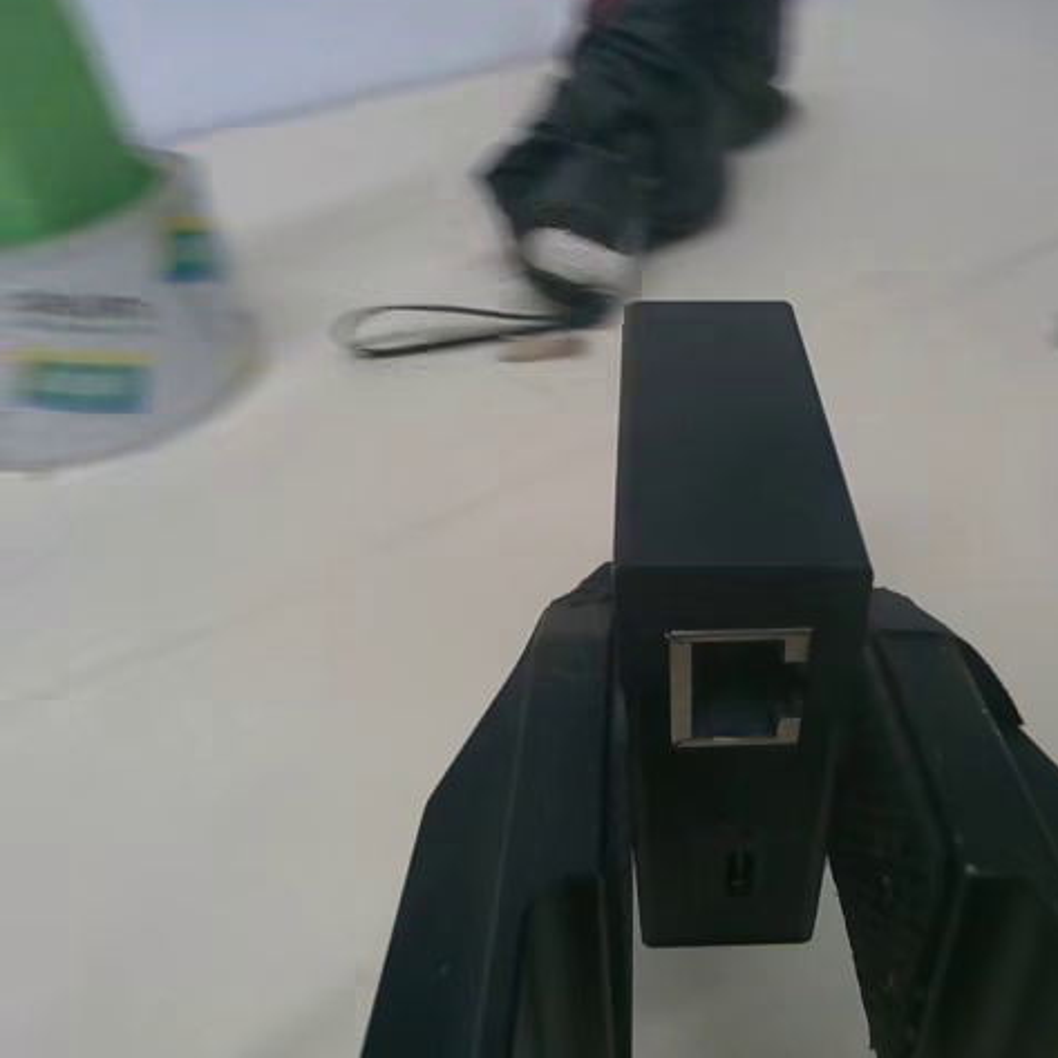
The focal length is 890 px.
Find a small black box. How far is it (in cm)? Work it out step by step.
Position in the image: (743, 567)
Edges: (616, 624), (864, 624)
Span in the image = 864 - 616 = 248 px
Physical span: about 1.9 cm
Distance = focal length * physical span / span in the image = 890 * 1.9 / 248 = 6.8 cm
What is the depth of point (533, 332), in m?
0.278
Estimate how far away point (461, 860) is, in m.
0.061
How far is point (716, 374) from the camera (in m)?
0.092
